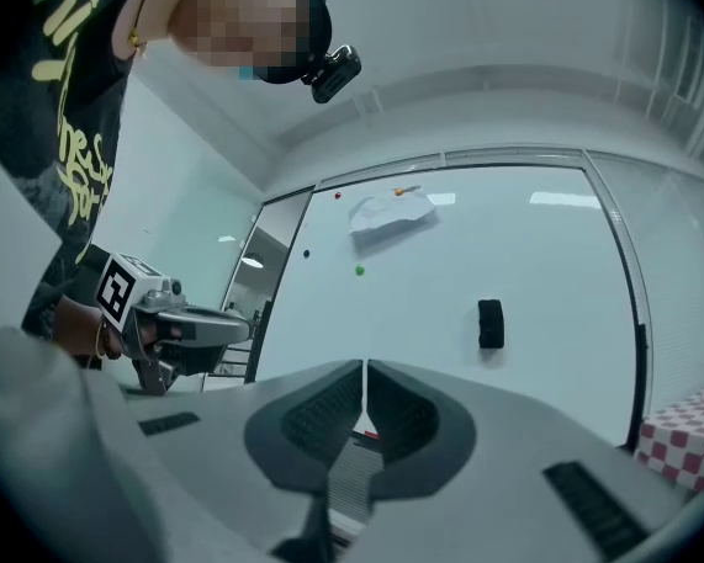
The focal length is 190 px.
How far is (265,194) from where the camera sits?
1.812m

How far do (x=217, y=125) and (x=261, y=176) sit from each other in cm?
83.3

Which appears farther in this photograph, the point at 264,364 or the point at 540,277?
the point at 264,364

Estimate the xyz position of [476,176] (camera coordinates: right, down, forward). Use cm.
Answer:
(40.3, -34.0, 47.7)

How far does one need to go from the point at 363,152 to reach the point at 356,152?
6.8cm

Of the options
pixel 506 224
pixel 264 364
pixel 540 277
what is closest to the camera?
pixel 540 277

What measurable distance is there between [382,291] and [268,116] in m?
2.665

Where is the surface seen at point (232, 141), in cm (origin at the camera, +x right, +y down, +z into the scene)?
(-141.7, -158.4, 162.9)

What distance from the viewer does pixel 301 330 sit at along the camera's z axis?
557 millimetres

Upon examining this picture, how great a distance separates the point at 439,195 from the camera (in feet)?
1.716

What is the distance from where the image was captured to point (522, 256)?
1.206 feet

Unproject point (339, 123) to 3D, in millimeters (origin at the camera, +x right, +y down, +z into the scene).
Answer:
(-173, -1816, 1741)

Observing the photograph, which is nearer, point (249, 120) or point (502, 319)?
point (502, 319)

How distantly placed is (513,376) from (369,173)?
1.338 metres

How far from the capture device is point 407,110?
1.299m

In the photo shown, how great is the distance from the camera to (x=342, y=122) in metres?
1.727

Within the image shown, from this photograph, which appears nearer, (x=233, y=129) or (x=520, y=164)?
(x=520, y=164)

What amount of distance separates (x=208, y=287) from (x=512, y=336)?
1957 millimetres

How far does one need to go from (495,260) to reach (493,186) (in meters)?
0.258

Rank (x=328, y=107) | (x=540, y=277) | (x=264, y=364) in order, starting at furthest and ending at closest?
1. (x=328, y=107)
2. (x=264, y=364)
3. (x=540, y=277)

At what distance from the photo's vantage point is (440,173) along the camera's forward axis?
0.542m

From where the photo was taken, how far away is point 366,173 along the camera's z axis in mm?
1194

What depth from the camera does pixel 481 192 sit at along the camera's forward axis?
46.1cm
